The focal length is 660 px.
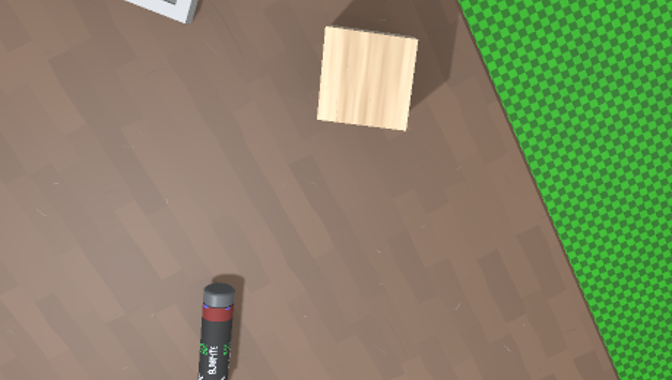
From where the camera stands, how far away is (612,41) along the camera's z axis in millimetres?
964

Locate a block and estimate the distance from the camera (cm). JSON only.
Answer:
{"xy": [367, 78], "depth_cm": 32.9}

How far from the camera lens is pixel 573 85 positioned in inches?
38.73

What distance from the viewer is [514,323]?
16.08 inches

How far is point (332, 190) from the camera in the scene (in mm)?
392

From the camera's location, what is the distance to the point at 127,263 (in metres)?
0.41

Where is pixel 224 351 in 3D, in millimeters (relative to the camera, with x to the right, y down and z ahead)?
(-67, 98, 405)

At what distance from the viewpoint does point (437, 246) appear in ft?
1.30

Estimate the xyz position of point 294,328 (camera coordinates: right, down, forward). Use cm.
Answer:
(-2.6, 8.7, 41.6)

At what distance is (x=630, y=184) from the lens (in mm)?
1018

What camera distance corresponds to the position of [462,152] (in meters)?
0.38

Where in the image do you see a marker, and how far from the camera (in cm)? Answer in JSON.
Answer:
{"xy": [215, 341], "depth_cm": 40.0}
